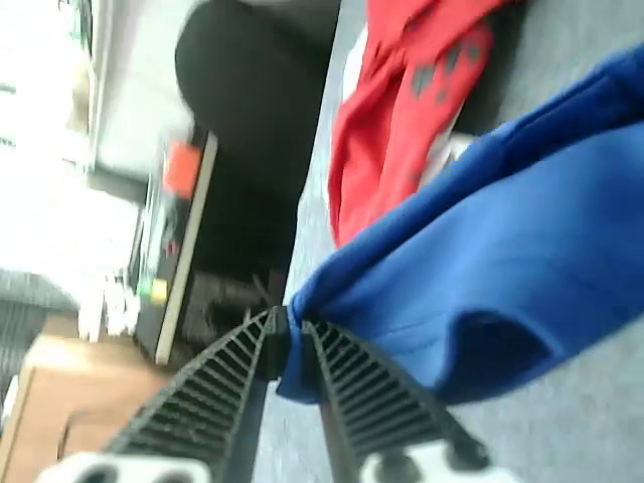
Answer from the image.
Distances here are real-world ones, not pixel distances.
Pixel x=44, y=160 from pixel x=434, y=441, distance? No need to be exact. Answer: 2.00 m
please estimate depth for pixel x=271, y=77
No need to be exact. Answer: 0.62 m
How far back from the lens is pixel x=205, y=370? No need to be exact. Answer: 0.10 m
